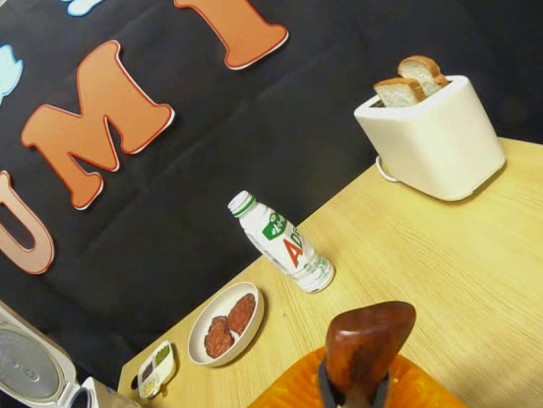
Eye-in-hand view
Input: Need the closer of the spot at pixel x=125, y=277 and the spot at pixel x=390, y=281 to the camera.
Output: The spot at pixel x=390, y=281
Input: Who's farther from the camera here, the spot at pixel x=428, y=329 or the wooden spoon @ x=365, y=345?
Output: The spot at pixel x=428, y=329
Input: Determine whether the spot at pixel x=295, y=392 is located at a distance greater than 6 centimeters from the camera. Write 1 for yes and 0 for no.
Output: 1
